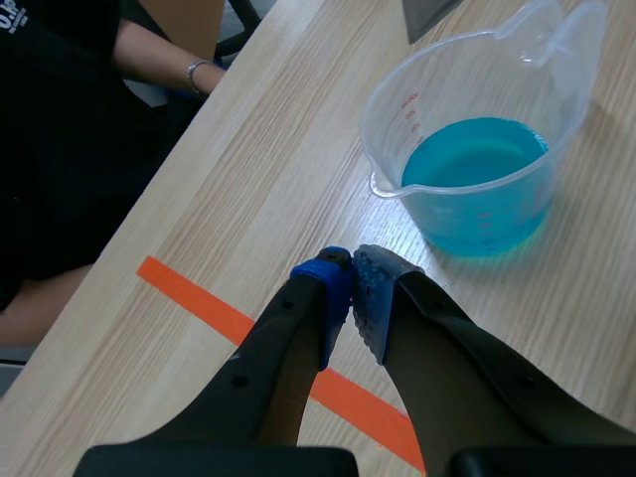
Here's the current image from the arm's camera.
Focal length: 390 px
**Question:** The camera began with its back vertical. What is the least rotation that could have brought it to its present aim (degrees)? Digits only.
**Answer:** 54

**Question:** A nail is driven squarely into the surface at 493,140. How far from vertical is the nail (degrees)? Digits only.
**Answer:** 40

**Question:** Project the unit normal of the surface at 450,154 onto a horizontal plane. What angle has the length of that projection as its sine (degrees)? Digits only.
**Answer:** 35

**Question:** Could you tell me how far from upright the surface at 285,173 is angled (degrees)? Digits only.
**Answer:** 90

